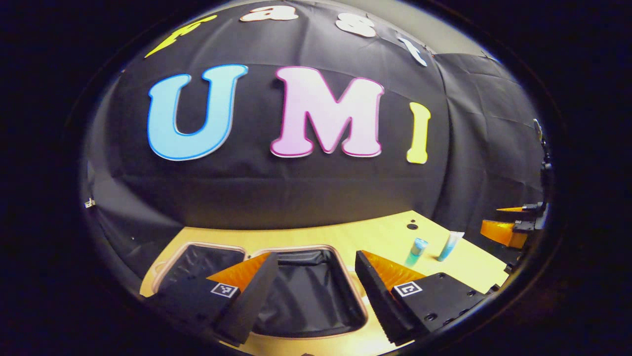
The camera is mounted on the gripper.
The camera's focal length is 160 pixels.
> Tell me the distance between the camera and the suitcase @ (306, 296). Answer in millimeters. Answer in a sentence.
The distance from the camera to the suitcase @ (306, 296) comes out to 262 mm.
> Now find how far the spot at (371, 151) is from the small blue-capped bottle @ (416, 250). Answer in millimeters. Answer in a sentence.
The small blue-capped bottle @ (416, 250) and the spot at (371, 151) are 367 mm apart.
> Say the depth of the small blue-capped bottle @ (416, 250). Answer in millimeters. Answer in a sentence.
The estimated depth of the small blue-capped bottle @ (416, 250) from the camera is 306 mm.
